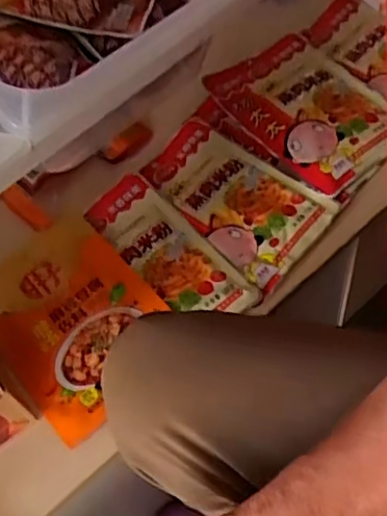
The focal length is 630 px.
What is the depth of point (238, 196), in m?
0.64
